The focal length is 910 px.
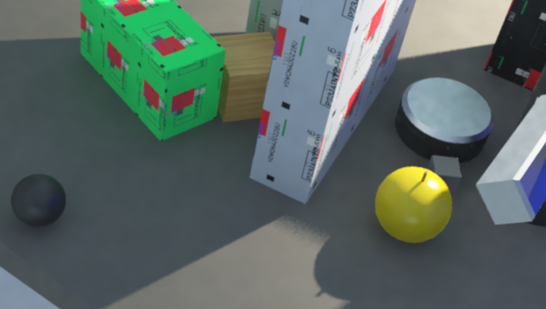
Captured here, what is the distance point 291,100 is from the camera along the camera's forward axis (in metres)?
0.686

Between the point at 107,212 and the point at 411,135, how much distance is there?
0.273 m

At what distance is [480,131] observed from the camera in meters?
0.792

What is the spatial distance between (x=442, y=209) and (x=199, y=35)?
0.245 metres

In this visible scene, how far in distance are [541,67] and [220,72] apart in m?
0.326

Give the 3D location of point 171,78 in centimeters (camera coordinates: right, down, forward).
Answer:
(-8.1, -6.0, 72.9)

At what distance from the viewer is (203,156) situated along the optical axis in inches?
30.34

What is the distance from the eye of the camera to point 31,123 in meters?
0.768

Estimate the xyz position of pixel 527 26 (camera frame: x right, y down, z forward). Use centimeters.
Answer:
(24.2, -12.2, 85.9)

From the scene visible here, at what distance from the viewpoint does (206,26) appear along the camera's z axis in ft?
2.934

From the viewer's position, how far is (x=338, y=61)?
642mm

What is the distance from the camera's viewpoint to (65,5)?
884mm

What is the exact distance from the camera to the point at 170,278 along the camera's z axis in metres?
0.678

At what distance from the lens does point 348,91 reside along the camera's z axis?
0.707 meters

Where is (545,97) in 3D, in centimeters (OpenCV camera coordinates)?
(15.3, -3.2, 50.4)
